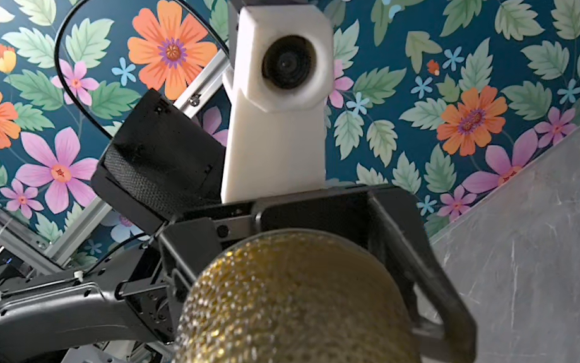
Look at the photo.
Find out if pixel (87, 56) is farther than 50 cm from the camera
Reply YES or NO.
=> YES
How far is pixel (126, 77) away from pixel (285, 225)? In centimetres, please.
=> 52.1 cm or so.
Which is more close to camera, pixel (517, 181) or pixel (285, 225)?
=> I'd say pixel (285, 225).
